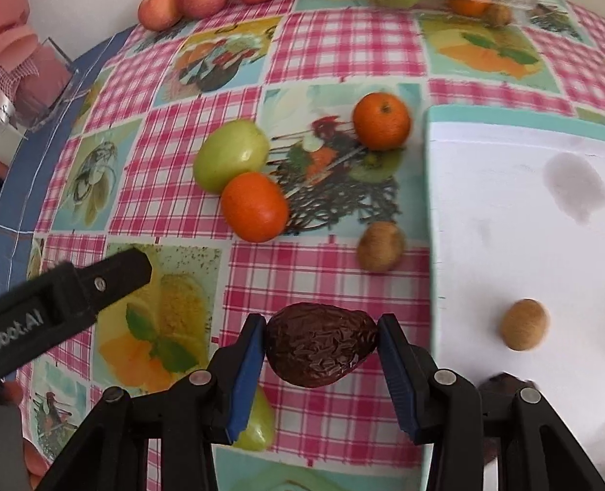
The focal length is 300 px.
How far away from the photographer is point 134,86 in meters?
0.266

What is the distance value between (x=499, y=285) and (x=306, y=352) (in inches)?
4.34

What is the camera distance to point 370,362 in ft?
0.477

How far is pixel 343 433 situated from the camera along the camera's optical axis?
13.7 cm

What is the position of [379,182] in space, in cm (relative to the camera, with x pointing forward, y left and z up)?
(17.2, -4.6, 3.8)

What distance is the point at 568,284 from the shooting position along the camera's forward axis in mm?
122

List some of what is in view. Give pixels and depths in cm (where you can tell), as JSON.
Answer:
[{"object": "small tan fruit", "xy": [524, 324], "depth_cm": 10.9}, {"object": "green fruit", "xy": [231, 153], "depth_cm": 16.1}, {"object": "tablecloth", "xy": [330, 32], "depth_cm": 21.5}, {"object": "wrinkled dark brown date", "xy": [322, 346], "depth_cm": 10.4}, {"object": "white tray", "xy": [436, 211]}, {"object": "pink bouquet", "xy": [3, 52]}]

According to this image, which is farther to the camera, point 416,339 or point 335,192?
point 335,192

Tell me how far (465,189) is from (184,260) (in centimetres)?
18.2

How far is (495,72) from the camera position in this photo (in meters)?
0.166

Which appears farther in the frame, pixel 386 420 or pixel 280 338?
pixel 386 420

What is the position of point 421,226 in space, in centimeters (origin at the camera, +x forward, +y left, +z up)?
(15.8, -6.7, 1.1)

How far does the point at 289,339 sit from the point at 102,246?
0.201m

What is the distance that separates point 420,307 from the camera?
147 millimetres

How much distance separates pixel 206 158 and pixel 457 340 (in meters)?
0.172

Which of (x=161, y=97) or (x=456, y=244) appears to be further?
(x=161, y=97)

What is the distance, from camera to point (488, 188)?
15.0 centimetres

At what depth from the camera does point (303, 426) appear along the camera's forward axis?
0.143 m
